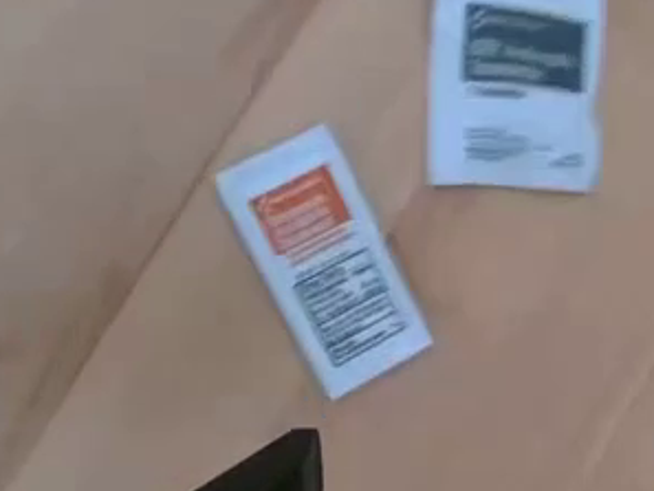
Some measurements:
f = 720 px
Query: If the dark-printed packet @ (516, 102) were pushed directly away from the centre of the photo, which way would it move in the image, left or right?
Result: right
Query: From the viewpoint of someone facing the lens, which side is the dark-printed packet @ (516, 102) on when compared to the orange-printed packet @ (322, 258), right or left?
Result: left
